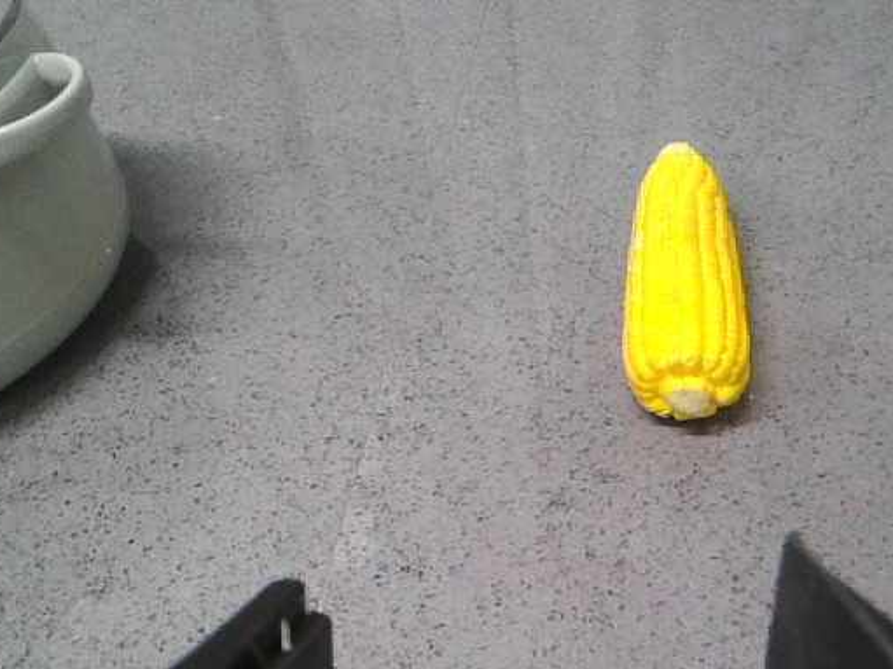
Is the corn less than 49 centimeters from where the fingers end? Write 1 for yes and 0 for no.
1
